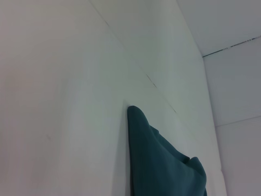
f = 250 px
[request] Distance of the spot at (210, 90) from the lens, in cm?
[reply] 106.8 cm
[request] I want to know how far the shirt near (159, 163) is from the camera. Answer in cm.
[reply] 34.0 cm
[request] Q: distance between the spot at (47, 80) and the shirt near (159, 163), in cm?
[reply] 18.7 cm
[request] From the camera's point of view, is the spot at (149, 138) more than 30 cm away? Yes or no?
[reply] yes
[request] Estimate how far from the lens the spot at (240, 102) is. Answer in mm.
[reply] 972 mm
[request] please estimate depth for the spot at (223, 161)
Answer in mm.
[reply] 909 mm
